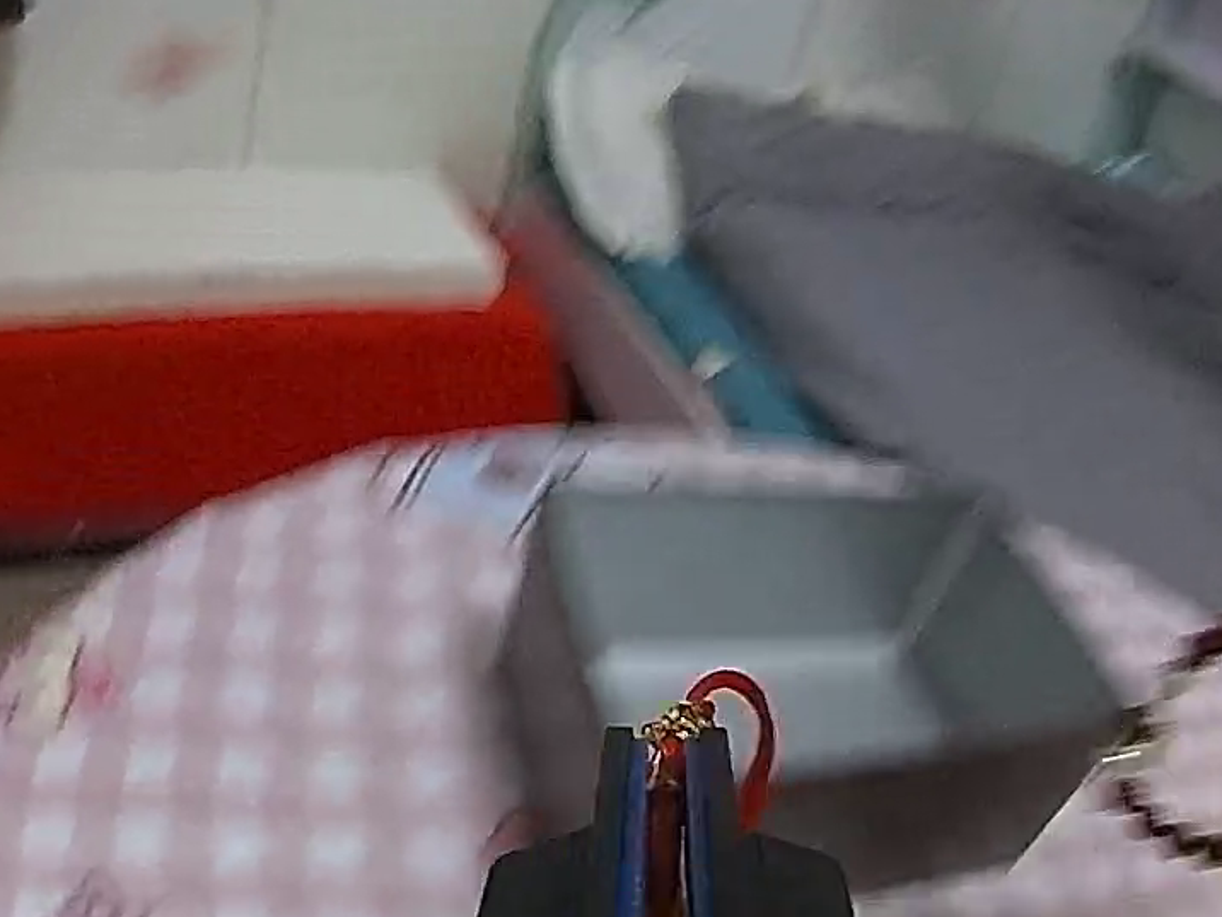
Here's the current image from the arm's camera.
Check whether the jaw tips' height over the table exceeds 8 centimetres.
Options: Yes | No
Yes
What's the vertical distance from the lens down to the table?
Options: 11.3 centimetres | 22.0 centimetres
22.0 centimetres
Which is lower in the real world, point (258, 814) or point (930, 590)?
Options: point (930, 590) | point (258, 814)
point (258, 814)
